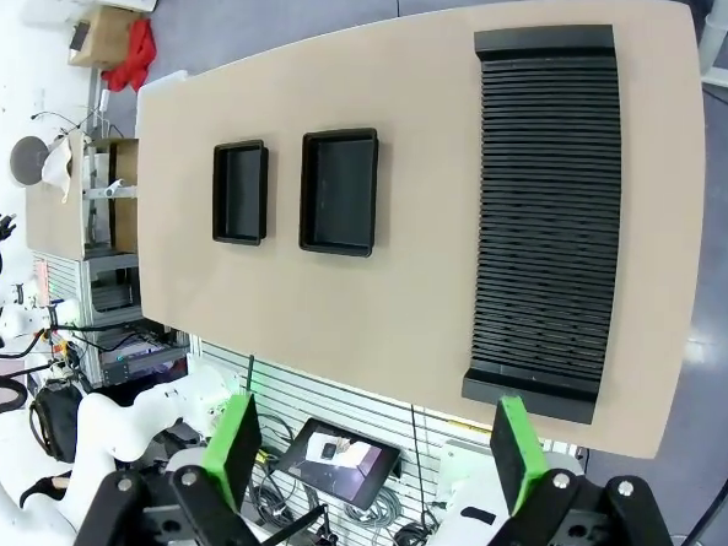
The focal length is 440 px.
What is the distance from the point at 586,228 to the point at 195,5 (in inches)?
103.88

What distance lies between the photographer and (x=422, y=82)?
0.59 meters

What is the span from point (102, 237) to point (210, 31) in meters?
1.39

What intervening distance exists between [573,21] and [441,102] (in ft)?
0.73

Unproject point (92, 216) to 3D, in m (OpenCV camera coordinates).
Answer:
(-1.667, -0.355, 2.337)

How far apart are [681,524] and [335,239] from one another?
5.272 feet

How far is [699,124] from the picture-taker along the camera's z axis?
39.4 centimetres

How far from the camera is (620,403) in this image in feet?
1.59

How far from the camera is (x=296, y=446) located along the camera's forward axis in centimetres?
92.0

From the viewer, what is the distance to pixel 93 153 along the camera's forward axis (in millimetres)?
2192

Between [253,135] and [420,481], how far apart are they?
0.76 metres

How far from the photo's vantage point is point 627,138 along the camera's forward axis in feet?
1.47

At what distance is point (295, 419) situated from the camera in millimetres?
1014

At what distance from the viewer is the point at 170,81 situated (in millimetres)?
2146

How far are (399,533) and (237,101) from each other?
98.7 centimetres

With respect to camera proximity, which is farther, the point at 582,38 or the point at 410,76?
the point at 410,76

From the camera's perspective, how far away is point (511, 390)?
526 millimetres

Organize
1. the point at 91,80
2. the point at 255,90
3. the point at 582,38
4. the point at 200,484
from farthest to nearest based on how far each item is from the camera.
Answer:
the point at 91,80 > the point at 255,90 > the point at 582,38 > the point at 200,484

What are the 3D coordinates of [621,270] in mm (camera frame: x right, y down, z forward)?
(314, -5, 474)

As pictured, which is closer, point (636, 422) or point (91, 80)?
point (636, 422)

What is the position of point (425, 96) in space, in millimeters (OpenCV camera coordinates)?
(87, -254, 593)

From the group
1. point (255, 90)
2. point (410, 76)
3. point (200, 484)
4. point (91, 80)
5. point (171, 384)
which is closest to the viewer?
point (200, 484)

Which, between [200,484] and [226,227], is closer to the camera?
[200,484]
